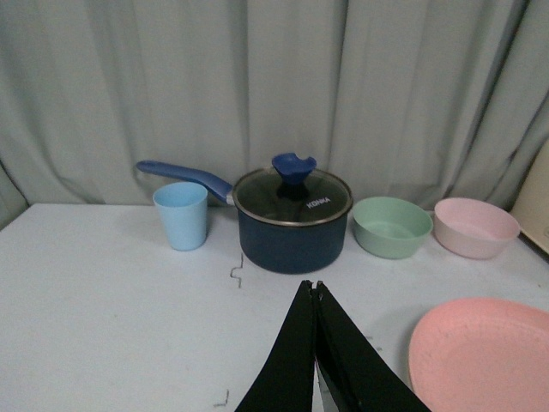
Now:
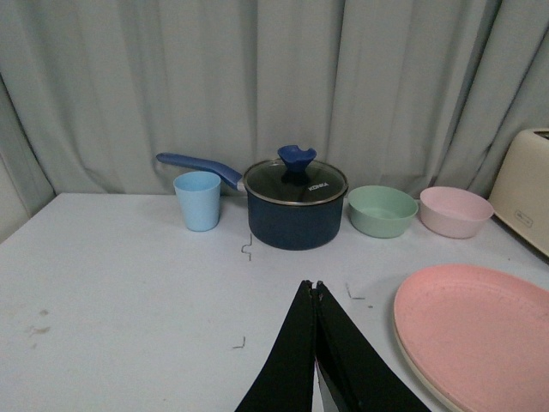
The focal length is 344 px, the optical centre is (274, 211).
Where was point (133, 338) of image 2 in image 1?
[95, 391]
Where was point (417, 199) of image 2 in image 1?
[430, 212]
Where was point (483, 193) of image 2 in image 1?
[505, 204]
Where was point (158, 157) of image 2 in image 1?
[138, 165]
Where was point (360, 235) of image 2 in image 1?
[366, 255]
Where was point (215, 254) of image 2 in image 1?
[200, 279]
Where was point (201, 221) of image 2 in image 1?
[185, 240]
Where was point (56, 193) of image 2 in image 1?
[29, 204]
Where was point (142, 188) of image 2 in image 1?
[123, 198]
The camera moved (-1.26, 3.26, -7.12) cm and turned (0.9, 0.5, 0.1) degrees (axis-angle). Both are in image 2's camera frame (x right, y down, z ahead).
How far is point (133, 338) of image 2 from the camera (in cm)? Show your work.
Match in image 1: (95, 391)
Lens distortion: small
Without the rotation = (95, 391) rotated by (-0.9, -0.5, -0.1) degrees = (90, 399)
Parallax in y = 399 - 338 = 61 px
Pixels from centre = 399 - 211 = 188 px
Depth = (focal length * move down - pixels from centre * move ahead) / parallax = (344 * 3.26 - 188 * (-7.12)) / 61 = (1121.44 - (-1338.56)) / 61 = 2460 / 61 = 40.3 cm
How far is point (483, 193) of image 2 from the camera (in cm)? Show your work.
Match in image 1: (505, 204)
Lens distortion: small
Without the rotation = (505, 204) rotated by (-0.9, -0.5, -0.1) degrees = (501, 209)
Parallax in x = 501 - 483 = 18 px
Pixels from centre = 501 - 274 = 227 px
Depth = (focal length * move right - pixels from centre * move ahead) / parallax = (344 * (-1.26) - 227 * (-7.12)) / 18 = (-433.44 - (-1616.24)) / 18 = 1182.8 / 18 = 65.7 cm
